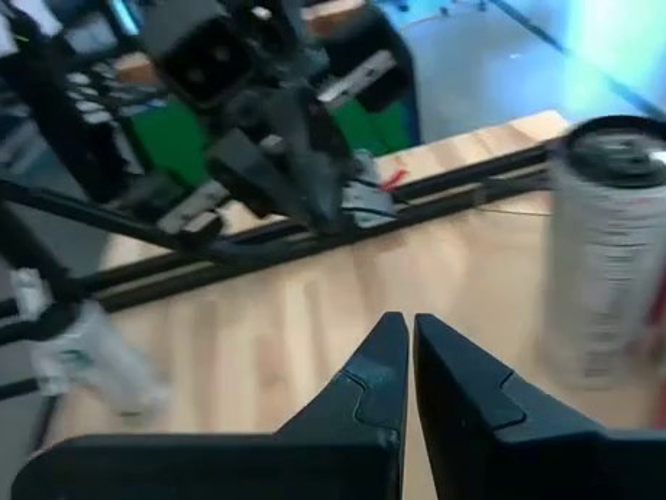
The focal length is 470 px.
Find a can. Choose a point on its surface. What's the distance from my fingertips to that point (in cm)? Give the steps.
Where the fingertips would meet: pixel (419, 336), depth ≈ 10.9 cm
Can: pixel (623, 173), depth ≈ 19.0 cm
Ahead = object depth - fingertip depth = 19.0 - 10.9 = 8.1 cm
Right of the fingertips ≈ 9.1 cm
Down from the fingertips ≈ -5.2 cm
Total distance = √(ahead² + right² + down²) = √(8.1² + 9.1² + (-5.2)²) = 13.2 cm
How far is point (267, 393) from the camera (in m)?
0.499
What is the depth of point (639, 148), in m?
0.197
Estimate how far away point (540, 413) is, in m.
0.062
